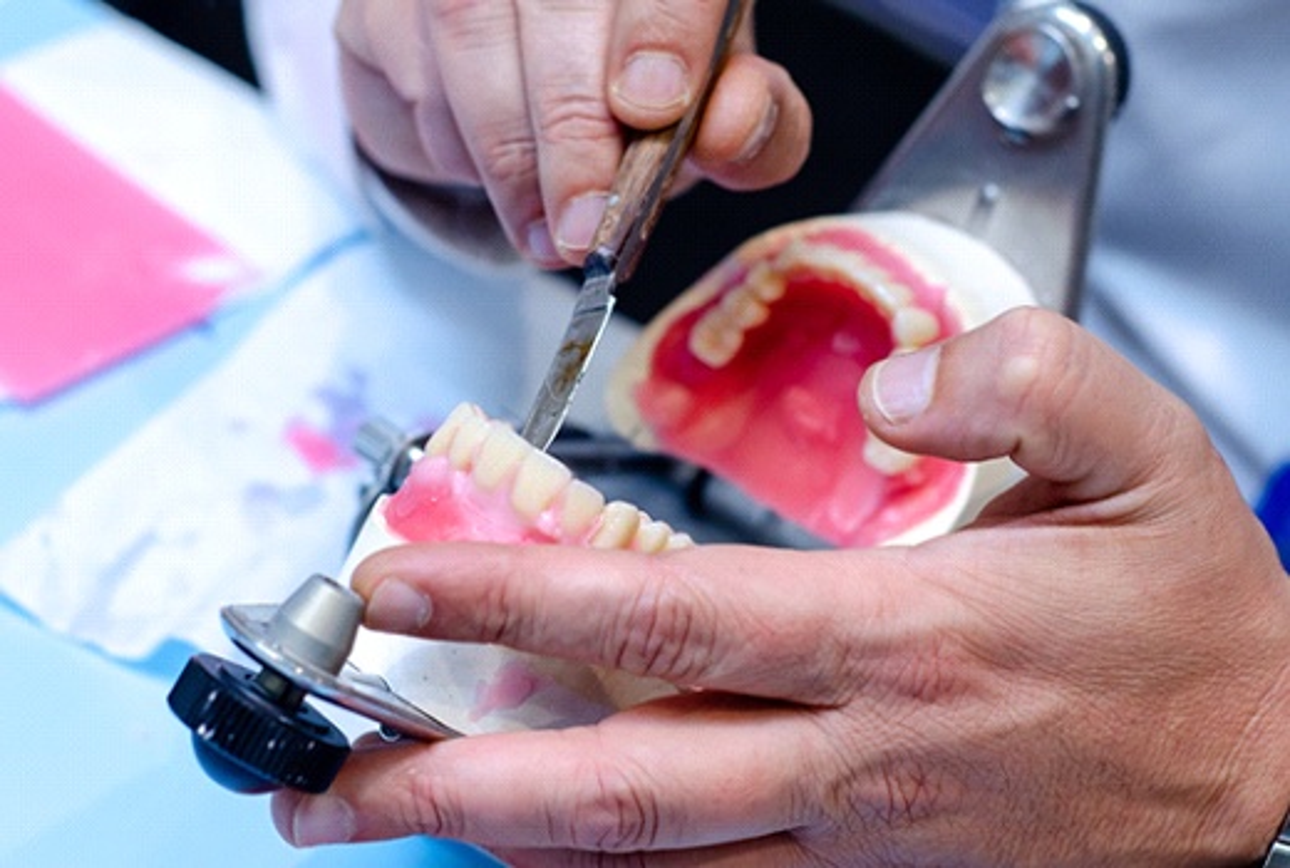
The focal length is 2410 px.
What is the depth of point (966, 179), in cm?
47.3
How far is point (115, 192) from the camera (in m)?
0.55
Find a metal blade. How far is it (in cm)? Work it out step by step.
Position in the image: (571, 358)
Edge pixels: (534, 445), (606, 264)
Size in the image = sqrt((606 - 534)^2 + (445 - 264)^2) = 195 px
True size ≈ 3.0 cm
Depth = focal length * true size / size in the image = 2410 * 3.0 / 195 = 37.1 cm
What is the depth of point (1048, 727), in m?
0.35
